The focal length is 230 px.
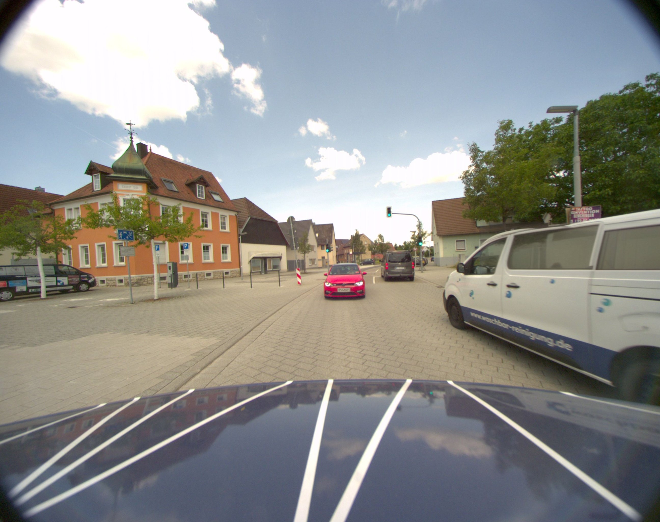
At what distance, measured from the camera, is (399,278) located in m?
13.8

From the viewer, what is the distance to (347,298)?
10023mm

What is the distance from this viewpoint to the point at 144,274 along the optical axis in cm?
1860

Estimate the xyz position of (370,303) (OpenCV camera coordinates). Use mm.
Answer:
(1471, 1506, 8748)

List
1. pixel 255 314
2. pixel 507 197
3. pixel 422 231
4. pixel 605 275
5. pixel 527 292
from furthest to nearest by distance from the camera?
pixel 422 231, pixel 507 197, pixel 255 314, pixel 527 292, pixel 605 275

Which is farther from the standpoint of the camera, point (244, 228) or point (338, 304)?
point (244, 228)

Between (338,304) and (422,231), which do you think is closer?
(338,304)

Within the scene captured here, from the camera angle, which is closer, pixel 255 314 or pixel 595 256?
pixel 595 256

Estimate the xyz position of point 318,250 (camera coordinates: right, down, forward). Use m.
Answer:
(-2.66, -2.69, 46.95)

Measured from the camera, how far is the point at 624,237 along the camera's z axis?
2115 millimetres

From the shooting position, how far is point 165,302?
1086 cm

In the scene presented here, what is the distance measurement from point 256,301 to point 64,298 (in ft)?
44.0

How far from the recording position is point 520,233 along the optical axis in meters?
28.7

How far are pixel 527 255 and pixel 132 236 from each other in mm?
13178

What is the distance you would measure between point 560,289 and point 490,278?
1.14 metres

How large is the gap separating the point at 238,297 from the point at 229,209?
17.6 meters

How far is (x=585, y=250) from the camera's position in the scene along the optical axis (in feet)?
7.92

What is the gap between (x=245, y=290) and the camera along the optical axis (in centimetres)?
1404

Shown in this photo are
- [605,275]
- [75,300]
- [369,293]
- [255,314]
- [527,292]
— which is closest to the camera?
[605,275]

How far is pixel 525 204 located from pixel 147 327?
1326 centimetres

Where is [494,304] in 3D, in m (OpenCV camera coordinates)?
(2.53, 0.64, 3.61)

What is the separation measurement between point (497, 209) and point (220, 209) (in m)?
24.4

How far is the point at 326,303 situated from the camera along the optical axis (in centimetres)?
897
